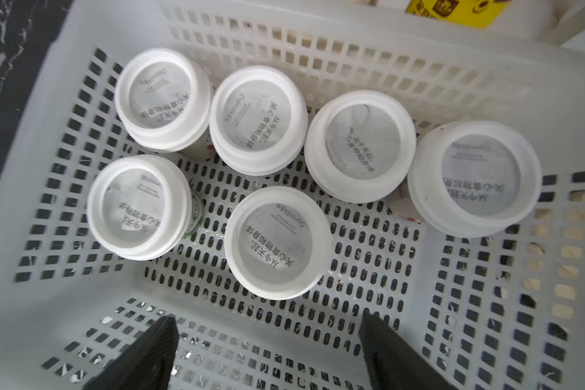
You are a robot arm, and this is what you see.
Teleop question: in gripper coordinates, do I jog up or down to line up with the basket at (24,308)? down
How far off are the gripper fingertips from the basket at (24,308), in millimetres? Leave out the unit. 179
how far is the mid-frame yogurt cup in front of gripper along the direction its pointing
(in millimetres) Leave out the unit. 60
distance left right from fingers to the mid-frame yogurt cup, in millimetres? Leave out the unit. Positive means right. 6
